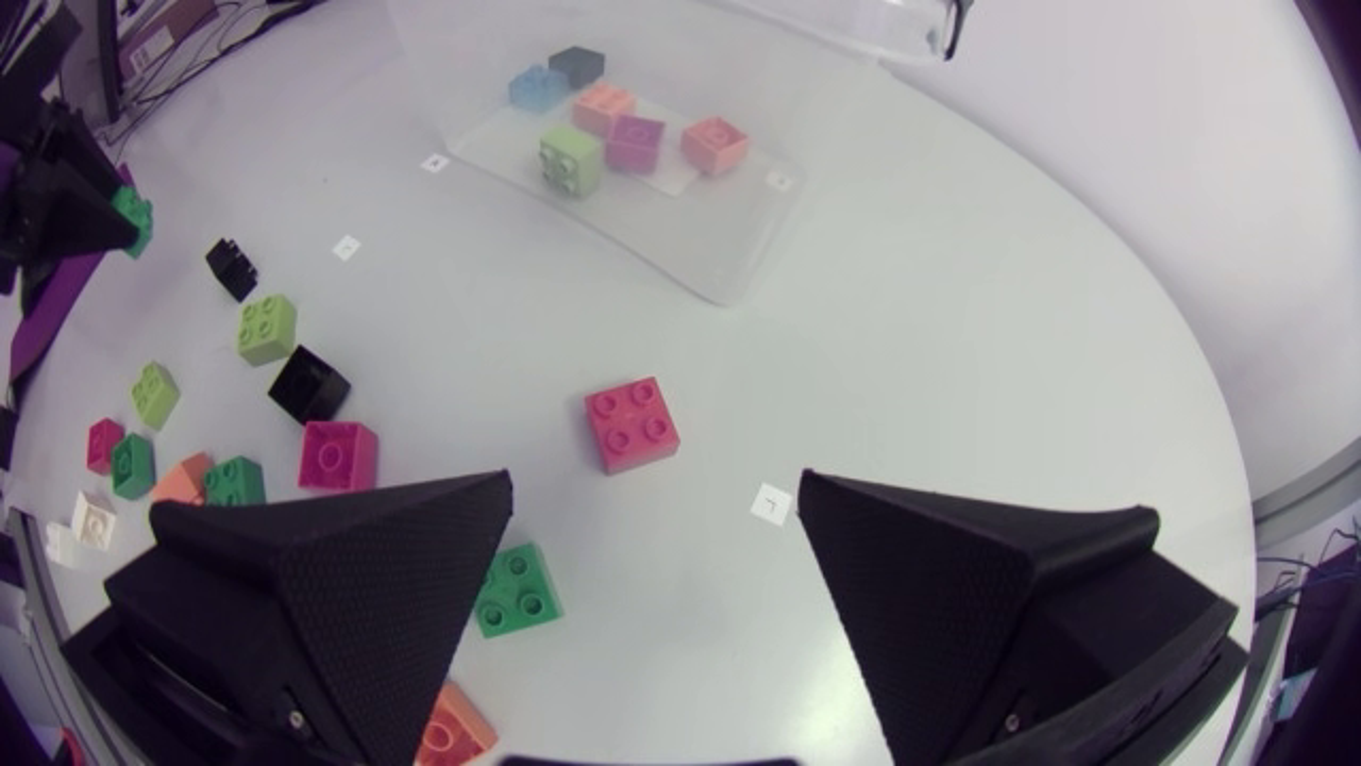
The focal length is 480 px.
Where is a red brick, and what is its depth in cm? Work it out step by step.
Pixel: (634, 422)
Edges: (618, 386), (644, 465)
Span in the image = √((644 - 618)² + (465 - 386)²) = 83 px
Real span ≈ 3.4 cm
Distance = focal length · real span / span in the image = 480 · 3.4 / 83 = 19.7 cm
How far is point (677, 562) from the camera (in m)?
0.190
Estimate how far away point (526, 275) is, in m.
0.248
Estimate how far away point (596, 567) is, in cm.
18.6
